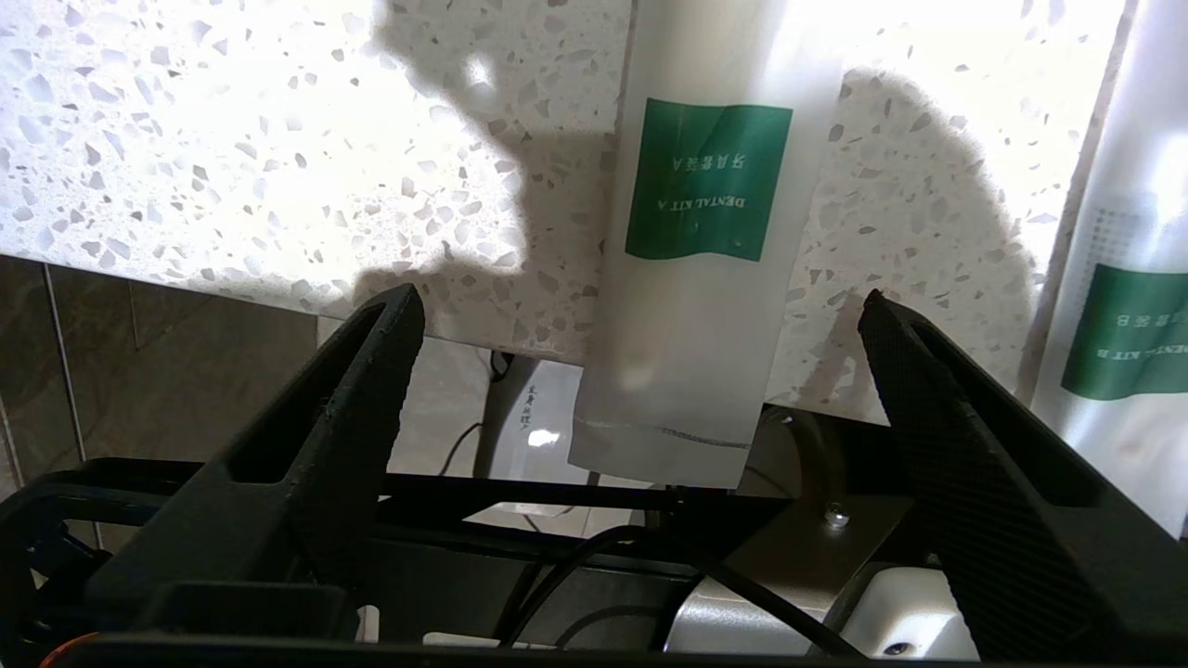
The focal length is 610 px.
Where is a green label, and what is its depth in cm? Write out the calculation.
Location: (711, 149)
Edges: (698, 253), (719, 107)
Apparent size = sqrt((719 - 698)^2 + (253 - 107)^2) = 148 px
Real size: about 2.7 cm
Depth = focal length * real size / apparent size = 610 * 2.7 / 148 = 11.1 cm
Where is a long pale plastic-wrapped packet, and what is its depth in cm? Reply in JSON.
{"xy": [736, 66], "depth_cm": 11.0}
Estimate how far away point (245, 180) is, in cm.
12.0
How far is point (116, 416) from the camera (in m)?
0.589
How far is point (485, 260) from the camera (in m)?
0.128
